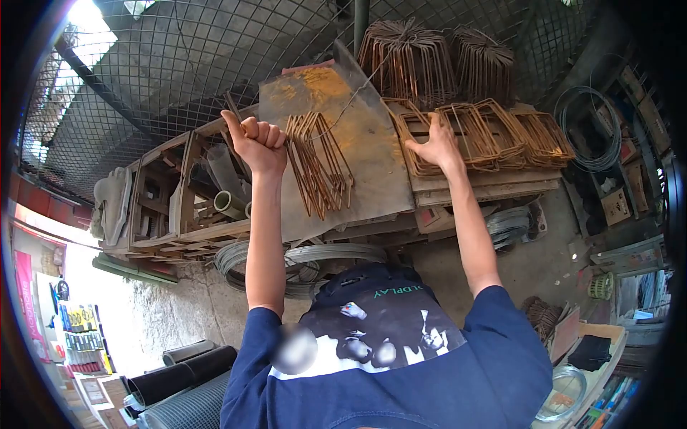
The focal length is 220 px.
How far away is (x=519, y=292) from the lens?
1308 mm

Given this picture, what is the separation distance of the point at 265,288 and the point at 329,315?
0.118m

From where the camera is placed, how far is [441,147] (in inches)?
14.70

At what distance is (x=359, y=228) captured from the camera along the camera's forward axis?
812 millimetres

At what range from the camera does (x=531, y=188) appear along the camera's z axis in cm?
52.9

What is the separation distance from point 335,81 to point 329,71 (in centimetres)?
6.6

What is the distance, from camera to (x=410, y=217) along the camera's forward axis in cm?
79.4

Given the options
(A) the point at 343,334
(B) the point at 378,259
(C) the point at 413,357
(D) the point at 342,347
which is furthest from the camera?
(B) the point at 378,259

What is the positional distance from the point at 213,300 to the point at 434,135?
6.172ft

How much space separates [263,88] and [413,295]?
0.784m

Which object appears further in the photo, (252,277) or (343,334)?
(252,277)

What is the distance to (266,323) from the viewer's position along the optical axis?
299mm

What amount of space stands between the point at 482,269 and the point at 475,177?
27.3 centimetres

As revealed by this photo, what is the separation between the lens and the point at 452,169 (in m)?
0.362

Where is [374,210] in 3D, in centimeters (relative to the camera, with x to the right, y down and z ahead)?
(6.5, -0.8, 49.3)

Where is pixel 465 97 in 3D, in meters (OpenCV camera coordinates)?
(0.400, -0.388, 0.579)

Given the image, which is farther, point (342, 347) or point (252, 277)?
point (252, 277)

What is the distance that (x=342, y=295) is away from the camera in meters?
0.413

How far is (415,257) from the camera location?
1540 mm

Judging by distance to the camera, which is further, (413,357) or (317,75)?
(317,75)

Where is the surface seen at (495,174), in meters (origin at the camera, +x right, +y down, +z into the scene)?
(0.419, -0.109, 0.505)

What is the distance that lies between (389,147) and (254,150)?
0.371 meters

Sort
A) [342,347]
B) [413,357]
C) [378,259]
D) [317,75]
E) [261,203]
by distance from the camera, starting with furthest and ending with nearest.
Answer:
[378,259] > [317,75] > [261,203] > [342,347] > [413,357]
